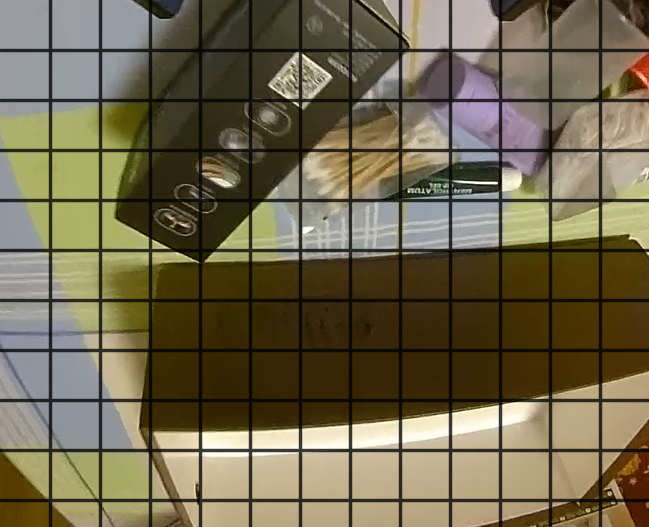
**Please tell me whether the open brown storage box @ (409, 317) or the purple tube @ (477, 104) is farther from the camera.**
The open brown storage box, by depth.

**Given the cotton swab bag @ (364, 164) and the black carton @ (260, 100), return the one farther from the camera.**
The cotton swab bag is the farther one.

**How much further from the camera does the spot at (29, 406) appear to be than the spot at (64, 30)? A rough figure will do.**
The gap is 208 mm.

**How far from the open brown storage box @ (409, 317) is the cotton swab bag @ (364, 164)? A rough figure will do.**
About 93 mm, straight-line.

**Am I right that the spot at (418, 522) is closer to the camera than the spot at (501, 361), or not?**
no

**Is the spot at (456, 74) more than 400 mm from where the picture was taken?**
no

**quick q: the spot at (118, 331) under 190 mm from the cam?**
no

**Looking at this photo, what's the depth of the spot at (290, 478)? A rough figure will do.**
It's roughly 484 mm from the lens.

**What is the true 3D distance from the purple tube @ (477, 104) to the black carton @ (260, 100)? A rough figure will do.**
Straight line: 120 mm.

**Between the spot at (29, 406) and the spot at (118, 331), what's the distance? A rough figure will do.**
About 152 mm.

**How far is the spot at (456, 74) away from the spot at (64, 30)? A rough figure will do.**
It's about 190 mm.

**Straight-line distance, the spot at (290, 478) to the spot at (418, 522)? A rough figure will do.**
120 mm or so.

